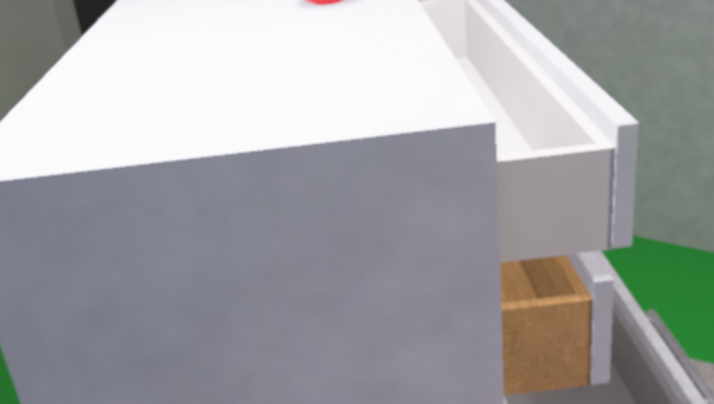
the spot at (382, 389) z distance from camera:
51.4 cm
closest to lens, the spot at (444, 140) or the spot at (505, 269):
The spot at (444, 140)
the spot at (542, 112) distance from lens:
61.5 cm
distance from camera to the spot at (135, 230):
45.8 cm
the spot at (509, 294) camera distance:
66.5 cm
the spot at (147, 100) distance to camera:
54.7 cm
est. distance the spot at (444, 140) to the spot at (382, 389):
16.7 cm
